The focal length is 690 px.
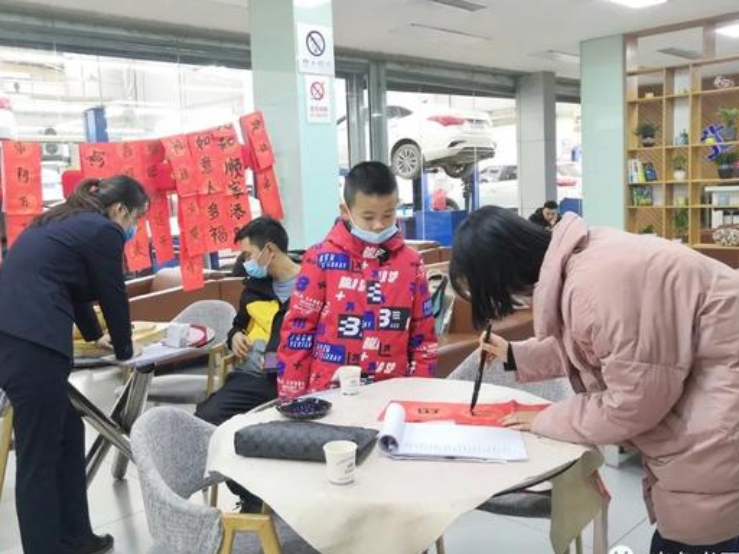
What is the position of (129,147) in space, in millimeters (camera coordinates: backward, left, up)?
(-4386, 1570, 844)

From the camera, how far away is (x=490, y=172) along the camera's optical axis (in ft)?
32.8

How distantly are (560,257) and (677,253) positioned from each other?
21 centimetres

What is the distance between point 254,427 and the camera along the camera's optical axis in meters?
1.65

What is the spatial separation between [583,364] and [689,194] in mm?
6677

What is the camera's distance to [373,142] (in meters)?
8.12

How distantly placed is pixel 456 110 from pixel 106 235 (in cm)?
752

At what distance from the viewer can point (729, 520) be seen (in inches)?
55.2

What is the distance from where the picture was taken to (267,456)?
5.24 feet

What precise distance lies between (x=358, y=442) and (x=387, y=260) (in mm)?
786

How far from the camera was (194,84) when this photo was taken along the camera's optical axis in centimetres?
630

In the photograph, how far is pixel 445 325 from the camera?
429 cm

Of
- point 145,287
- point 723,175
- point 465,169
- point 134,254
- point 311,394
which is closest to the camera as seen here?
point 311,394

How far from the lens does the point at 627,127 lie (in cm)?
780

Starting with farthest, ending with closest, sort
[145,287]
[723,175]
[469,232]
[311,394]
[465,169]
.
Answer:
[465,169], [723,175], [145,287], [311,394], [469,232]

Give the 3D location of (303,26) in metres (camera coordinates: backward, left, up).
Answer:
(-4.62, 0.45, 1.71)

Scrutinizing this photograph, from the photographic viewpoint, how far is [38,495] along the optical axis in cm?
229

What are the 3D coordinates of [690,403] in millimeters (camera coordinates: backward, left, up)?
(-1396, -632, -248)

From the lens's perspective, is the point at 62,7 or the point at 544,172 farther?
the point at 544,172

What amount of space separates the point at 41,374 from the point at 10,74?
3.92m

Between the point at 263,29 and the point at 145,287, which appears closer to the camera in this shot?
the point at 263,29

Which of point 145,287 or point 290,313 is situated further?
point 145,287

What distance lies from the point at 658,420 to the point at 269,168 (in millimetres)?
3803
